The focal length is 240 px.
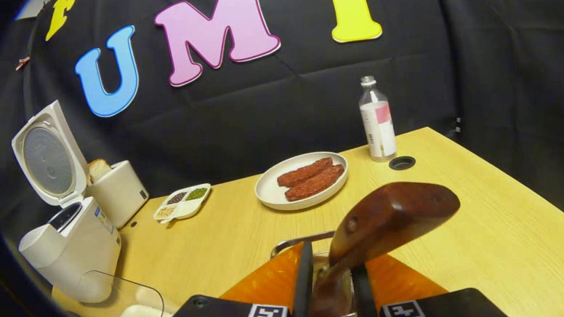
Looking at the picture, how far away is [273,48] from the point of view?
0.597m

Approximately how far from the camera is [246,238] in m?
0.376

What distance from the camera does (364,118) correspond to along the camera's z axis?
0.430 meters

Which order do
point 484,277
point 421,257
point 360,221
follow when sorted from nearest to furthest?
1. point 360,221
2. point 484,277
3. point 421,257

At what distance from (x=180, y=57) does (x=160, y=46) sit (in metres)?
0.096

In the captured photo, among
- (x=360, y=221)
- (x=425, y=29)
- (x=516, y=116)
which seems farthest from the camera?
(x=425, y=29)

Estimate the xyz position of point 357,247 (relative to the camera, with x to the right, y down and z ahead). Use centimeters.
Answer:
(2.6, 3.8, 7.8)

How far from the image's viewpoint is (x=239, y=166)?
736 millimetres

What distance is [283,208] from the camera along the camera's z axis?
0.406 metres

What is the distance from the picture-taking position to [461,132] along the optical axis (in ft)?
2.157

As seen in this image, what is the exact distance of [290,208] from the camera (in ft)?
1.318

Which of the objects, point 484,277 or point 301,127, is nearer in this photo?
point 484,277

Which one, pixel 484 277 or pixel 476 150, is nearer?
pixel 484 277

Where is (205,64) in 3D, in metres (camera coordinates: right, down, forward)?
(-0.240, -0.305, 0.616)

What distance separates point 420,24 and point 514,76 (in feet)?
1.187

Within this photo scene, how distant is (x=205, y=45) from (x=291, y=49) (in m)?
0.262

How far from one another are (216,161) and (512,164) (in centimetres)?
97.9

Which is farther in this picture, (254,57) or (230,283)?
(254,57)

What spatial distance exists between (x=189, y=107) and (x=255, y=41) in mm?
297

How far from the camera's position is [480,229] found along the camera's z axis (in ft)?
0.643

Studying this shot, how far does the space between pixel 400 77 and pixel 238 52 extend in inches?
19.75

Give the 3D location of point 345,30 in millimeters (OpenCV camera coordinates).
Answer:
(169, -422, 564)

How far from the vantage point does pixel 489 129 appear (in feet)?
1.756
